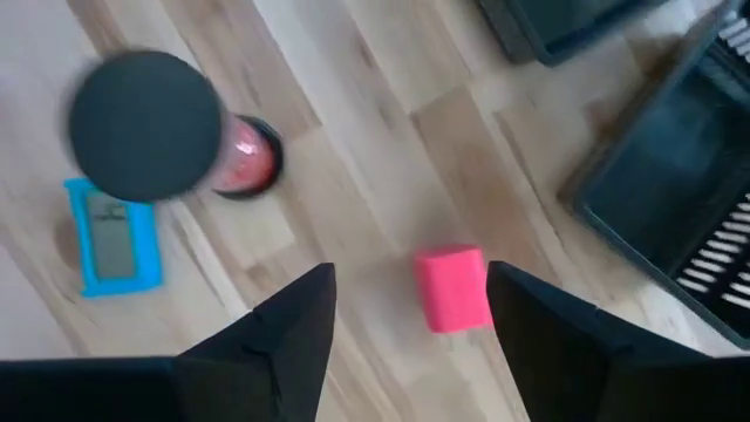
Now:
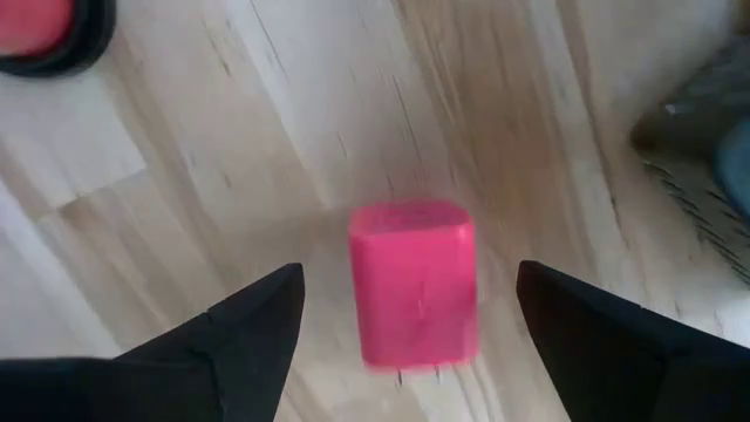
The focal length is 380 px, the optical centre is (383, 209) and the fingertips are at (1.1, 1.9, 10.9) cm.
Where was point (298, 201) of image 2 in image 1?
[381, 251]
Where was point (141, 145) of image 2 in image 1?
[293, 229]
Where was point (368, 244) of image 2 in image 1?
[431, 262]
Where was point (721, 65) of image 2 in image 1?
[591, 157]
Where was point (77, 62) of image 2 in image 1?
[264, 189]
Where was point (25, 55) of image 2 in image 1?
[246, 189]
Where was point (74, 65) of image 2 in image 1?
[266, 190]
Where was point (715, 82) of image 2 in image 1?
[587, 167]
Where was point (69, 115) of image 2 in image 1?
[256, 217]
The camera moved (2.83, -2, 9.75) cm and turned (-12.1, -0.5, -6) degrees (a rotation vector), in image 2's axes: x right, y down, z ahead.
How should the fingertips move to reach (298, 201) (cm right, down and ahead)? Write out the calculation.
Match in image 1: (381, 251)
Lens distortion: small
Corrected for the turn = (381, 251) rotated by (12.1, 0.5, 6) degrees = (384, 170)
Parallax in x = 384 − 298 = 86 px
Pixels from centre = 384 − 383 = 1 px
Depth = (focal length × move right − pixels from centre × move ahead) ÷ parallax = (380 × 2.83 − 1 × 9.75) ÷ 86 = (1075.4 − 9.75) ÷ 86 = 1065.65 ÷ 86 = 12.4 cm
Right of the camera = (x − centre x) × depth ÷ focal length = (298 − 383) × 12.4 ÷ 380 = -2.8 cm
Down from the camera = (y − centre y) × depth ÷ focal length = (201 − 209) × 12.4 ÷ 380 = -0.3 cm
From the fingertips = (right, down, depth) − fingertips = (-2.8, -0.3, 12.4) − (1.1, 1.9, 10.9) = (-3.9, -2.2, 1.5) cm
Between the fingers? no
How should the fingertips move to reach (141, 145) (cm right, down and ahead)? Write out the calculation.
Match in image 1: (293, 229)
Lens distortion: small
Corrected for the turn = (293, 229) rotated by (12.1, 0.5, 6) degrees = (298, 139)
Parallax in x = 298 − 141 = 157 px
Pixels from centre = 298 − 383 = -85 px
Depth = (focal length × move right − pixels from centre × move ahead) ÷ parallax = (380 × 2.83 − (-85) × 9.75) ÷ 157 = (1075.4 − (-828.75)) ÷ 157 = 1904.15 ÷ 157 = 12.1 cm
Right of the camera = (x − centre x) × depth ÷ focal length = (141 − 383) × 12.1 ÷ 380 = -7.7 cm
Down from the camera = (y − centre y) × depth ÷ focal length = (145 − 209) × 12.1 ÷ 380 = -2.0 cm
From the fingertips = (right, down, depth) − fingertips = (-7.7, -2.0, 12.1) − (1.1, 1.9, 10.9) = (-8.8, -3.9, 1.2) cm
Between the fingers? no
